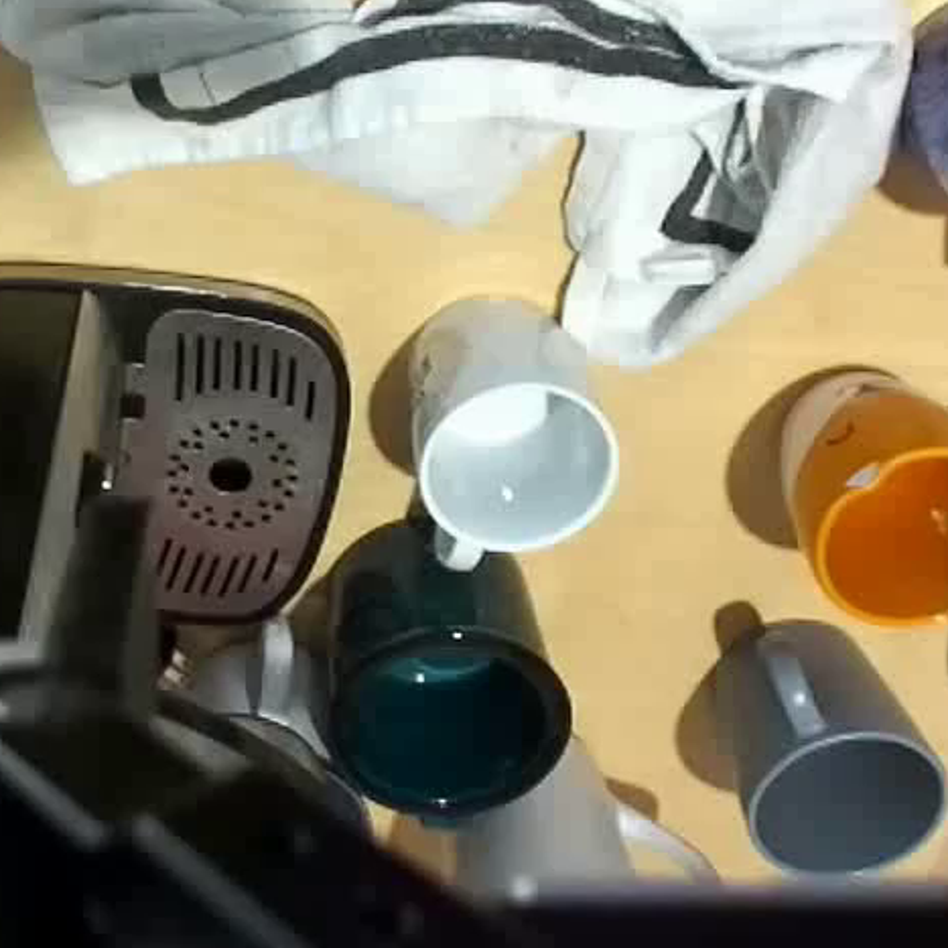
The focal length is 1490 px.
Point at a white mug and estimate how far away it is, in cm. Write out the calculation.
Pixel: (512, 443)
Endpoints: (486, 298), (531, 550)
Span in the image = sqrt((531 - 486)^2 + (550 - 298)^2) = 256 px
Physical span: about 10.5 cm
Depth = focal length * physical span / span in the image = 1490 * 10.5 / 256 = 61.1 cm
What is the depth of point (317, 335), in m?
0.611
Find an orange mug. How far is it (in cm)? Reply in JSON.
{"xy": [892, 524], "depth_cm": 63.1}
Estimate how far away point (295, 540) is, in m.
0.646
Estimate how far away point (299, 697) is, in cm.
65.5
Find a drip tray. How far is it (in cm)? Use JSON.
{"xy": [234, 451], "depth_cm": 62.5}
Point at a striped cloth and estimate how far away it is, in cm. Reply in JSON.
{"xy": [435, 68], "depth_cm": 53.3}
